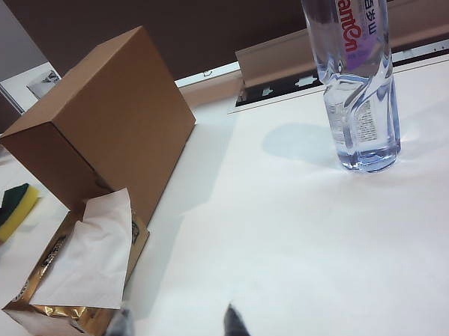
Operator: Pulling a blind down over this picture from the top, which disappears first: the bottle at (348, 29) or the tissue pack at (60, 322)?
(1) the tissue pack
(2) the bottle
Robot: (2) the bottle
Operator: With pixel columns counted from the left edge, is the centre column minus the box at (109, 130)'s column negative or positive?
(1) positive
(2) negative
Robot: (1) positive
Operator: Which side of the bottle at (348, 29) needs a block so the tissue pack can't slide sideways into it, right or left, from the camera's view?
(1) right
(2) left
Robot: (2) left
Operator: In which direction, rightward or leftward from the camera, would a sideways sweep of the bottle at (348, 29) bring it into contact with the tissue pack?
(1) leftward
(2) rightward
Robot: (1) leftward
Operator: Which vertical edge of the picture, right or left, is nearest to the box at (109, 130)?
(1) right
(2) left
Robot: (2) left
